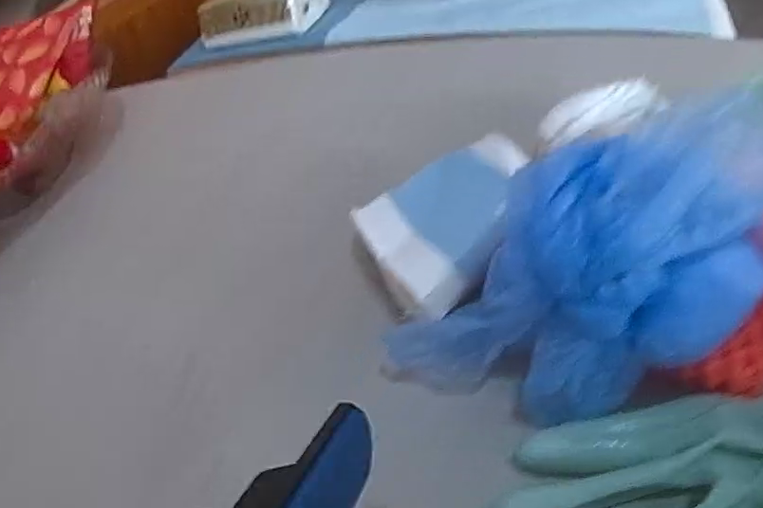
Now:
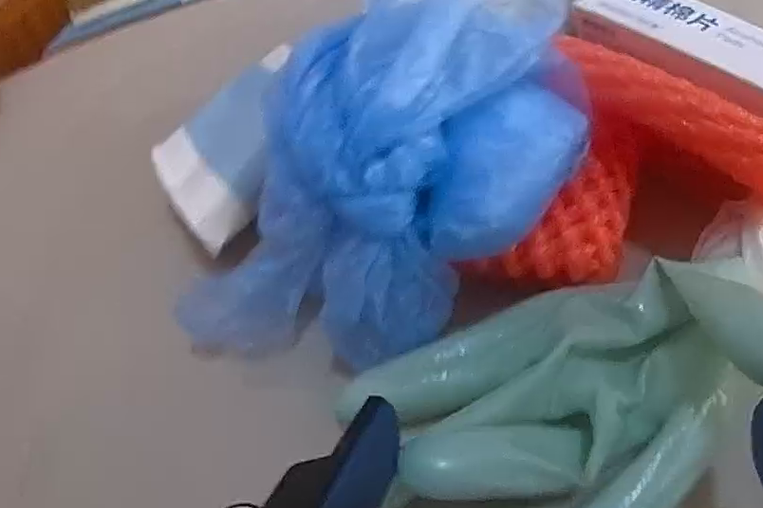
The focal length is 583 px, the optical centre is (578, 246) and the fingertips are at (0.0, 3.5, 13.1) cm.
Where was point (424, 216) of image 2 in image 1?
[634, 327]
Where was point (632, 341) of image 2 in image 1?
out of view
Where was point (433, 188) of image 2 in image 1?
[646, 307]
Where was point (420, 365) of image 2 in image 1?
[595, 432]
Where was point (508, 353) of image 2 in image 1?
[666, 436]
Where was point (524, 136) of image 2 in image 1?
[729, 283]
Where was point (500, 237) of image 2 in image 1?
[690, 356]
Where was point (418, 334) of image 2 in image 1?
[599, 408]
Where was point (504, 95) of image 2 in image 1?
[720, 249]
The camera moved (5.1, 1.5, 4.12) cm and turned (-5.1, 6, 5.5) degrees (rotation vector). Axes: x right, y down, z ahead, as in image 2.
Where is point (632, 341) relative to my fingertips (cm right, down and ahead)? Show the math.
In image 1: out of view, so can't triangulate
Depth ≈ 13.9 cm
Right of the camera = (x - centre x) · depth / focal length = (632 - 578) · 13.9 / 583 = 1.3 cm
Down from the camera = (y - centre y) · depth / focal length = (341 - 246) · 13.9 / 583 = 2.3 cm
Offset = (right, down, depth) - fingertips = (1.3, 2.3, 13.9) - (0.0, 3.5, 13.1) = (1.3, -1.2, 0.8) cm
Is that point where the fingertips would close? maybe
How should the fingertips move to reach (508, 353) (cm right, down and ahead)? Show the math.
In image 1: (666, 436)
Lens distortion: too large to triangulate
Depth ≈ 14.3 cm
Right of the camera = (x - centre x) · depth / focal length = (508 - 578) · 14.3 / 583 = -1.7 cm
Down from the camera = (y - centre y) · depth / focal length = (353 - 246) · 14.3 / 583 = 2.6 cm
Offset = (right, down, depth) - fingertips = (-1.7, 2.6, 14.3) - (0.0, 3.5, 13.1) = (-1.7, -0.9, 1.2) cm
Is that point where the fingertips would close? maybe
